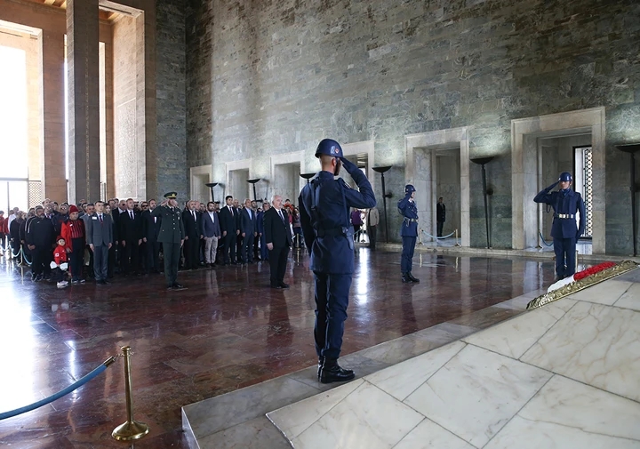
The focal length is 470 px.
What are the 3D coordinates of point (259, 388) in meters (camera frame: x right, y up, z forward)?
(-0.45, -1.21, 3.45)

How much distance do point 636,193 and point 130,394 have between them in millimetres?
11631

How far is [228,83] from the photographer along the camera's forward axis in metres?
21.5

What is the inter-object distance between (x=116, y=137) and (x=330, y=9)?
1612cm

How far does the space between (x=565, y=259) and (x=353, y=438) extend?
7.34 meters

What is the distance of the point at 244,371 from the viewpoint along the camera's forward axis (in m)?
4.10

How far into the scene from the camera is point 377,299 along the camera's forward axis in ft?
23.2

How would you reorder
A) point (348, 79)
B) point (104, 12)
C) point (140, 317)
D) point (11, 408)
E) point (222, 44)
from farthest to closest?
point (104, 12) → point (222, 44) → point (348, 79) → point (140, 317) → point (11, 408)

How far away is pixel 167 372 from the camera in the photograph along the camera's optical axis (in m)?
4.12

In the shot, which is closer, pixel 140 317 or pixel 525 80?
pixel 140 317

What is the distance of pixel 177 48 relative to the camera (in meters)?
23.5

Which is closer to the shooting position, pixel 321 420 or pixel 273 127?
pixel 321 420

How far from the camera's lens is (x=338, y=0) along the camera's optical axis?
1662 centimetres

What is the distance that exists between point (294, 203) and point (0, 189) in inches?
677

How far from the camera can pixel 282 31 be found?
61.8 ft

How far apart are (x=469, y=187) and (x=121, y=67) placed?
856 inches

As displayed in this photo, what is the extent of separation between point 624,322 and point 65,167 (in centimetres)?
2764

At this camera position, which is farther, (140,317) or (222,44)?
(222,44)

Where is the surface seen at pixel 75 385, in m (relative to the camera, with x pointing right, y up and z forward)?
(-1.48, -0.97, 2.82)

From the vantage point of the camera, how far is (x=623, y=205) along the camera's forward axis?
1096 cm

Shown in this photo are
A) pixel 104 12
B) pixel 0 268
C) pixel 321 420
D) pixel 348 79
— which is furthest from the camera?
pixel 104 12

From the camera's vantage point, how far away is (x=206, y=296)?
7609 millimetres

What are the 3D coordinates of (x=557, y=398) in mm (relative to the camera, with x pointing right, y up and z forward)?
(1195, -876, 2344)
